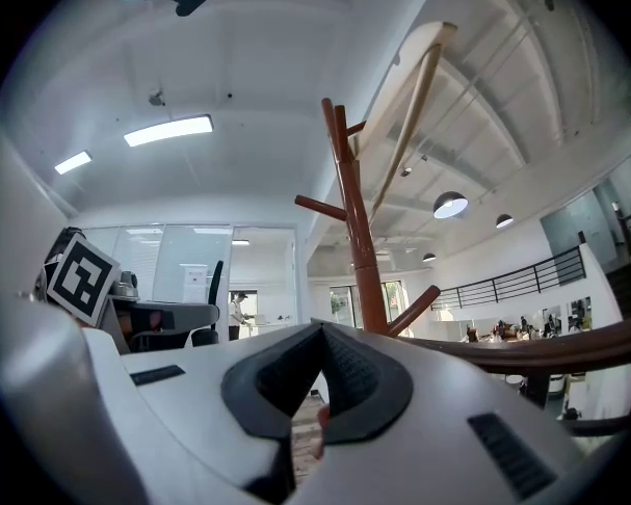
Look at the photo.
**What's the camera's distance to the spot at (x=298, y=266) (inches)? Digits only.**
93.8

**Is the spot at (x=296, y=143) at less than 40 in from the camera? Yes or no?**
No

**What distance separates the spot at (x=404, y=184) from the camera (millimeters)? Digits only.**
3392

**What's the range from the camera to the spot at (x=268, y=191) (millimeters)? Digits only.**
2735

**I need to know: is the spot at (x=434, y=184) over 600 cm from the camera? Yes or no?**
No

